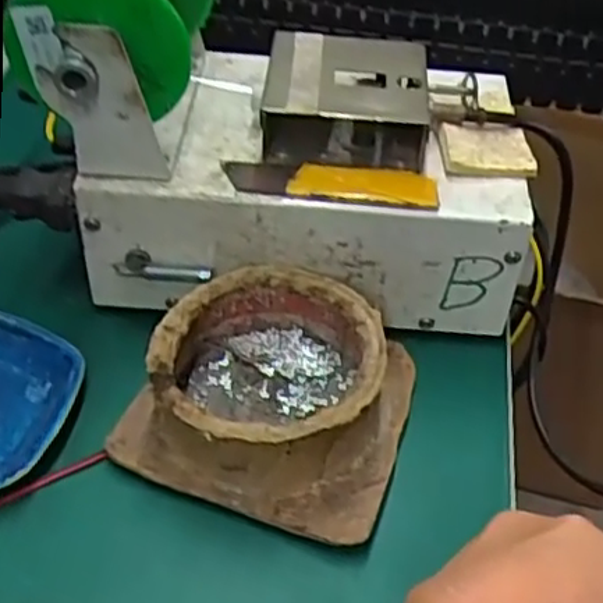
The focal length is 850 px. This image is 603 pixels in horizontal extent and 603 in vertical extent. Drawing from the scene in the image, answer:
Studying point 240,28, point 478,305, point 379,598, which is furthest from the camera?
point 240,28

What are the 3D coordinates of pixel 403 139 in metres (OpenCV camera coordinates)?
(0.041, -0.066, 0.345)

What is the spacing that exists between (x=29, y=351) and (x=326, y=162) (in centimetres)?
14.3

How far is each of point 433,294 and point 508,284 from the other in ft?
0.101

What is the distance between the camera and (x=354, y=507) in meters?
0.303

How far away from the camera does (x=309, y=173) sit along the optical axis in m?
0.333

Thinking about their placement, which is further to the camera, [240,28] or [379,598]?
[240,28]

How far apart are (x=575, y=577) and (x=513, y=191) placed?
17.4cm

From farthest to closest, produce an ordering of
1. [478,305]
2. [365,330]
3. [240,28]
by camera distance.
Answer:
[240,28] > [478,305] > [365,330]

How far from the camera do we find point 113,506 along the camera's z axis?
312 millimetres

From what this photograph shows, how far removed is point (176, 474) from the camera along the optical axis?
31.2 cm

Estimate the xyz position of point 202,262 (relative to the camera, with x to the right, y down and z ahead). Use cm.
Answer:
(-4.0, -1.6, 34.8)

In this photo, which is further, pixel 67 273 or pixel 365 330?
pixel 67 273

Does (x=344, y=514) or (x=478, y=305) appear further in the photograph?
(x=478, y=305)

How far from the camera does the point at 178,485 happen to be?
30.9 cm

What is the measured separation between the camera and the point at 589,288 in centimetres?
139.4

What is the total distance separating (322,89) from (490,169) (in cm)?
7.5

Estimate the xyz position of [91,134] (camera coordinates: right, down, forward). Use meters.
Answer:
(-0.078, -0.062, 0.317)

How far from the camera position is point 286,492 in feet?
1.006

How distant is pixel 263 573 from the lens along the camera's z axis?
0.966 ft

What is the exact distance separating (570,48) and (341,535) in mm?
379

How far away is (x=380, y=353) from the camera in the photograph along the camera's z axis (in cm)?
31.2

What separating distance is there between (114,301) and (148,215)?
2.04 inches
